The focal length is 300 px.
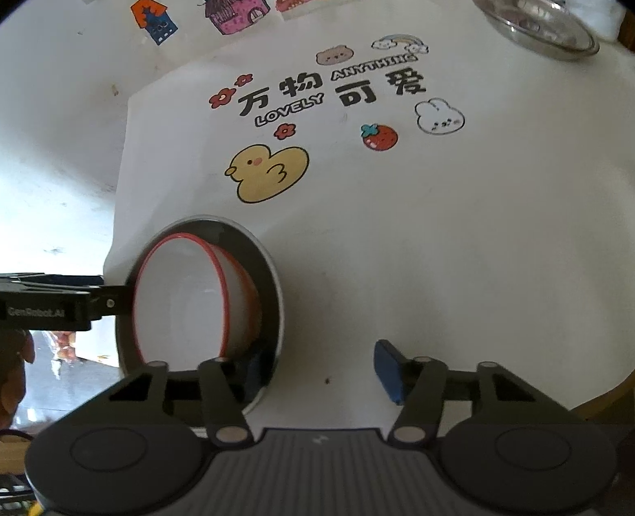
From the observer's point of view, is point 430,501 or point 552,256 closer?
point 430,501

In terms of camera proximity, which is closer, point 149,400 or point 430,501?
point 430,501

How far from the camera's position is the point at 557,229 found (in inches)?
6.39

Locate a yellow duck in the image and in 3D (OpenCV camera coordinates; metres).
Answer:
[268, 174], at (-0.039, -0.067, 0.233)

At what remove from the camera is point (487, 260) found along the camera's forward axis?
172 millimetres

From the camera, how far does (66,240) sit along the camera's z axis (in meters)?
0.61

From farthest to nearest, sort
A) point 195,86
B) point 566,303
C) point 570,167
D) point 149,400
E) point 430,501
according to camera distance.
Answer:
1. point 195,86
2. point 570,167
3. point 566,303
4. point 149,400
5. point 430,501

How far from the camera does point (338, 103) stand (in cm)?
23.9

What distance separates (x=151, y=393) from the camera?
0.214ft

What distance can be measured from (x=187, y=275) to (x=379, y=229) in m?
0.12

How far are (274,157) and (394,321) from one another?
15.8 cm

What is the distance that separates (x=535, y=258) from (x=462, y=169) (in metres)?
0.08

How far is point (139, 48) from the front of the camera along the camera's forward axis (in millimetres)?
284

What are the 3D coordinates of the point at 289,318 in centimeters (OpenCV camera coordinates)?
(-1.8, 3.9, 19.3)

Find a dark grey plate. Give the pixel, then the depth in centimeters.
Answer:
(268, 284), 15.0 centimeters

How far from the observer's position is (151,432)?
0.05m

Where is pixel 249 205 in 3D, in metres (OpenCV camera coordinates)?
(-0.053, -0.041, 0.229)

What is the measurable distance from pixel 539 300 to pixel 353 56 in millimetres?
275

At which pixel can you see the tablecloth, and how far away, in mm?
[440, 235], 185 mm

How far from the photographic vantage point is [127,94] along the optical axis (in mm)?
344
